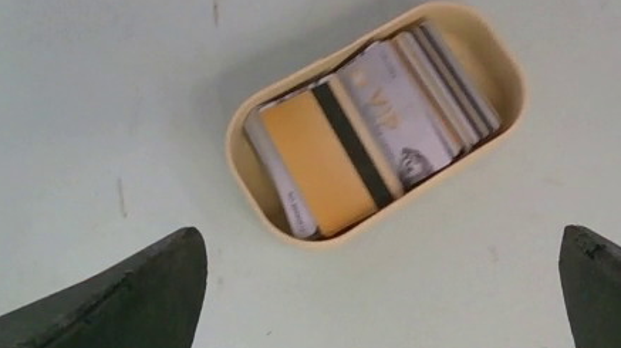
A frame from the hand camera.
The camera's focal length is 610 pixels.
The card holder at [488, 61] lies to the gripper's right.
In the pointing direction, the distance still to close between the jaws and the card holder is 23 centimeters.
